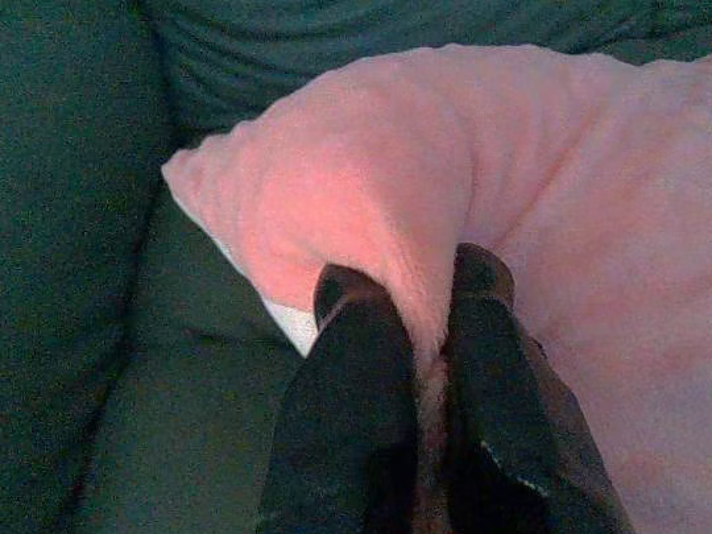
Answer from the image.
Looking at this photo, what's the depth of the spot at column 332, row 156, in inches?
Answer:
~3.8 in
Find the depth of the spot at column 359, row 128. Report lengths in inches.
Answer:
~4.0 in
Can you tell how far the spot at column 394, row 70 is from the camera, in inches?
Answer:
~4.9 in
What's the z-distance of the spot at column 203, row 37 from the camera, in inches?
Answer:
~17.8 in
